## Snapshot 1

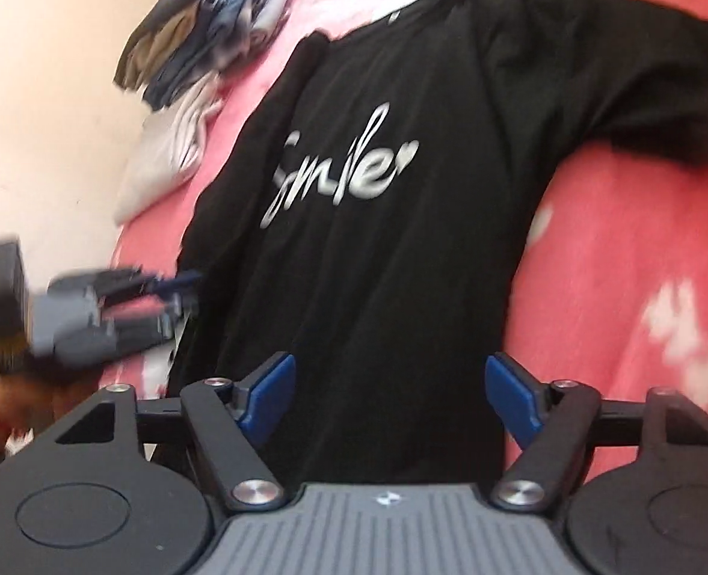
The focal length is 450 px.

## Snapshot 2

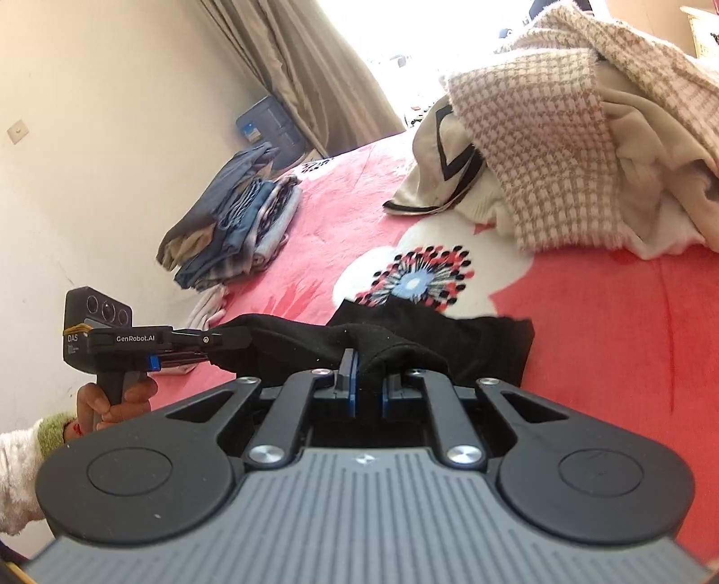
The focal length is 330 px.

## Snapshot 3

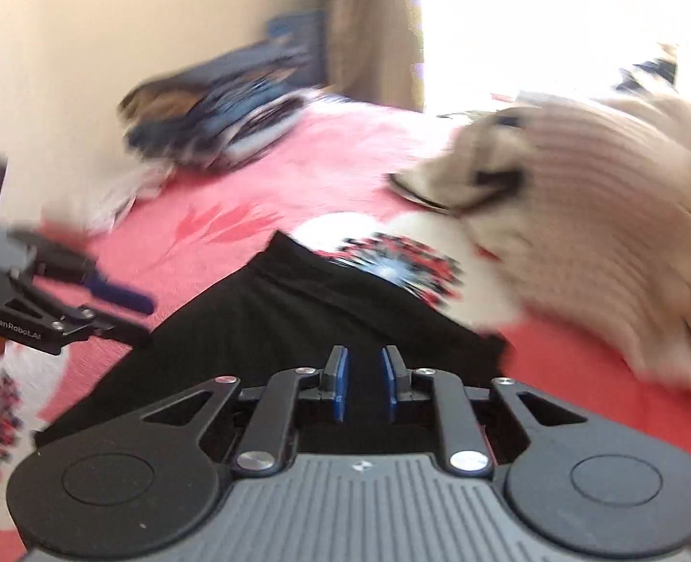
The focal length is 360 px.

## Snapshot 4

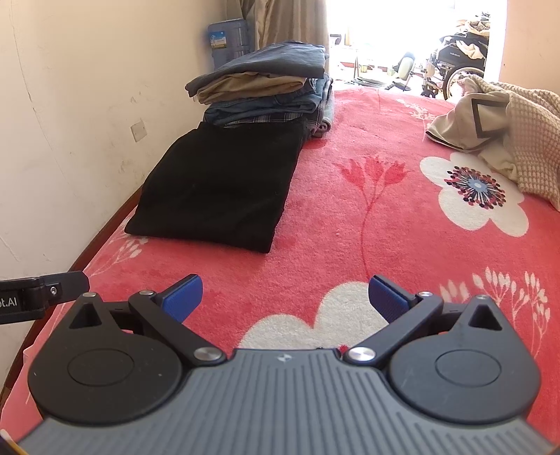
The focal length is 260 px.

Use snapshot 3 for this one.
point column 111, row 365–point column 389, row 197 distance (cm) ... 34.5
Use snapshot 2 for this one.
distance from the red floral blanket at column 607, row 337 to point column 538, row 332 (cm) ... 5.8
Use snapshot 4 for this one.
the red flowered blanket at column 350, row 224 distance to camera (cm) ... 34.9
